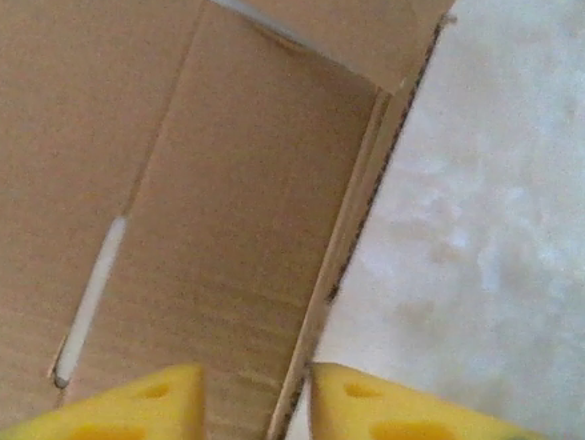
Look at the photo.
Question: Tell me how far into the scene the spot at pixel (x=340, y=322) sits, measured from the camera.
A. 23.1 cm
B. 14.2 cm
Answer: B.

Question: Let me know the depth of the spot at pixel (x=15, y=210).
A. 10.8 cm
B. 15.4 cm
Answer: A.

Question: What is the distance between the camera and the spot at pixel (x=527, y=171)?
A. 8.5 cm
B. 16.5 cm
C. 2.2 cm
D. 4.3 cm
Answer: B.

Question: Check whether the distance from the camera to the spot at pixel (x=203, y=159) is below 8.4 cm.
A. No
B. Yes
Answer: A.

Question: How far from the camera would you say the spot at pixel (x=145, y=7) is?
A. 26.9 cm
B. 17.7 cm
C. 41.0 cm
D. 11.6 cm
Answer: D.

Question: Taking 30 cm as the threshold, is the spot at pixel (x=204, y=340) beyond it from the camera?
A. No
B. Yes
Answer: A.

